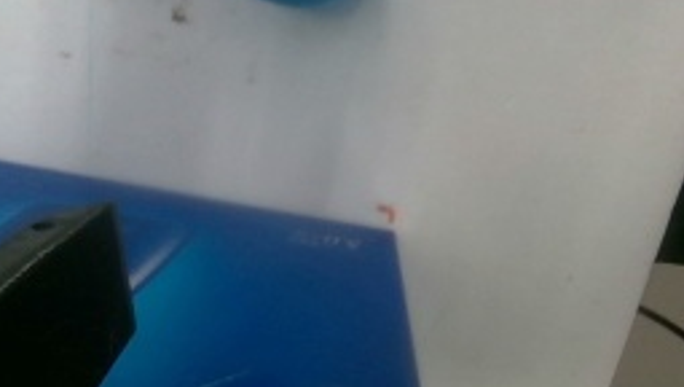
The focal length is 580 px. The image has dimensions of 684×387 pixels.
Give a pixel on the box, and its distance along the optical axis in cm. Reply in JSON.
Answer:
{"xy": [229, 323], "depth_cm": 18.9}

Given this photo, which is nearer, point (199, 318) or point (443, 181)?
point (199, 318)

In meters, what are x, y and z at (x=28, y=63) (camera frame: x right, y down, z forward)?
(-0.148, -0.061, 0.278)

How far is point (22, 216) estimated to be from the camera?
9.14 inches

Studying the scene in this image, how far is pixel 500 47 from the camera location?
27.1 cm

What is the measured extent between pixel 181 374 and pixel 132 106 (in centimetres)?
16.3

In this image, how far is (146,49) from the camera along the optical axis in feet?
0.90

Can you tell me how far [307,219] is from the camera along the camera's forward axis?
0.957ft

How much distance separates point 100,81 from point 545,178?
0.22m

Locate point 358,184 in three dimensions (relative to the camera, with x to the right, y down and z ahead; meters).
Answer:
(0.008, -0.005, 0.292)

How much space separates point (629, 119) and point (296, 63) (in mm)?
163

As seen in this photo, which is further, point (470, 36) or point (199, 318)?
point (470, 36)

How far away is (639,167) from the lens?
0.29 meters

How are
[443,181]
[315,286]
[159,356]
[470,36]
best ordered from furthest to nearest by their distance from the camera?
[443,181] > [470,36] > [315,286] > [159,356]

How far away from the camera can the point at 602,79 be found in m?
0.27

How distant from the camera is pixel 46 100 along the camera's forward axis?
283mm

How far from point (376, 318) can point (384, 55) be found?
128mm

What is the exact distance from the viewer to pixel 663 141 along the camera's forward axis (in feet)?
0.93
